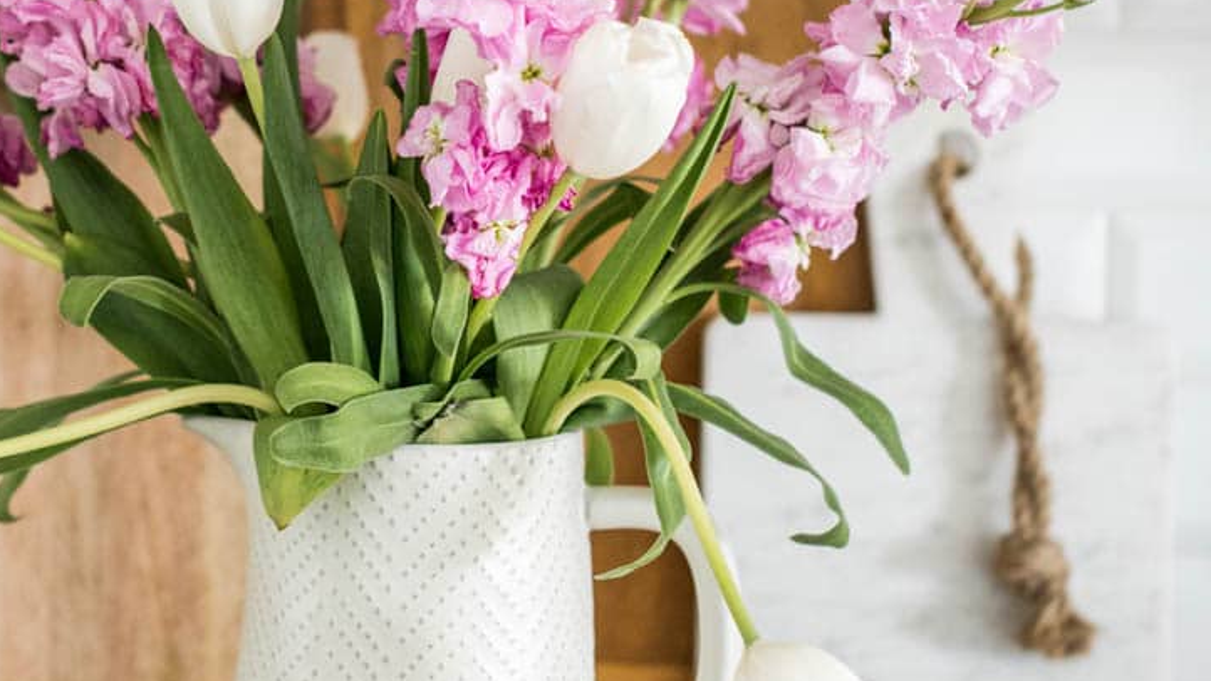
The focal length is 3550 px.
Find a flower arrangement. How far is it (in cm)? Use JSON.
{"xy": [401, 193], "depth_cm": 108.6}
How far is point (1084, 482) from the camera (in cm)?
134.2
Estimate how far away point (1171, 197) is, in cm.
138.3
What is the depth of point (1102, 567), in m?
1.343
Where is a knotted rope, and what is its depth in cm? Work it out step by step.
Location: (1023, 421)
Opposite edges: (948, 145), (1059, 658)
Size in the image = √((1059 − 948)² + (658 − 145)²) = 525 px
Physical size ≈ 19.6 cm
Distance from the camera = focal length × physical size / size in the image = 3550 × 19.6 / 525 = 132.5 cm
